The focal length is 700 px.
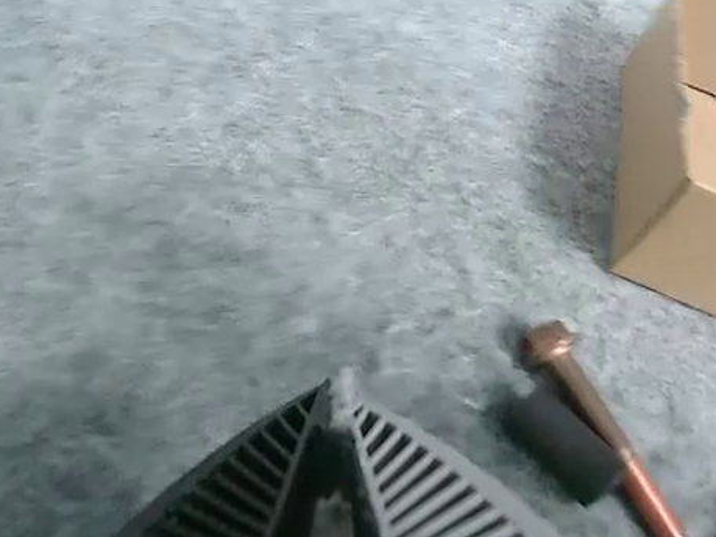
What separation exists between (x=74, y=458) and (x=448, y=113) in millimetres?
201

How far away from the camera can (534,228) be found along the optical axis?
270mm

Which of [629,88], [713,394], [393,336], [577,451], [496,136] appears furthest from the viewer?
[629,88]

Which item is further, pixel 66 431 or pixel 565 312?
pixel 565 312

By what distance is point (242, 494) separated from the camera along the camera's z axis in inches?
3.99

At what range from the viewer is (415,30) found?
330mm

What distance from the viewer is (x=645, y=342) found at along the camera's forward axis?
0.249 meters

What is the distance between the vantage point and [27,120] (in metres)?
0.233

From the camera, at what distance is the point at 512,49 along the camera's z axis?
345 millimetres

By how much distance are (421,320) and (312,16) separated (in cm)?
15.9

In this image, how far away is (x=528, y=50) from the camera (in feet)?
1.140

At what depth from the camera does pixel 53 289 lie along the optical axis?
197mm

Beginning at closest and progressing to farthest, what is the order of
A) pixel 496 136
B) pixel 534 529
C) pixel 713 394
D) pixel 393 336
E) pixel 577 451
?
pixel 534 529
pixel 577 451
pixel 393 336
pixel 713 394
pixel 496 136

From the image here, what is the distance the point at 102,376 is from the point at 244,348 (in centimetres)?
3.9

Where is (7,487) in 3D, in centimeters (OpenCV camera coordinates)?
(-8.1, 5.1, 16.2)

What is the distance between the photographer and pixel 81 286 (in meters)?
0.200

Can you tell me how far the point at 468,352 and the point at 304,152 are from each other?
0.096 m

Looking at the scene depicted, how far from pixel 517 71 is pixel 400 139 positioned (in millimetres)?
89

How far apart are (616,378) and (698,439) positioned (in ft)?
0.105

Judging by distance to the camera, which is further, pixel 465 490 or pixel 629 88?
pixel 629 88

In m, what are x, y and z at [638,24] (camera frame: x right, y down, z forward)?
(0.155, -0.135, 0.396)

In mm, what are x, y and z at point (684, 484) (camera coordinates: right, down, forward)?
(102, 67, 216)

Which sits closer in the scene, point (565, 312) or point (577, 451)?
point (577, 451)
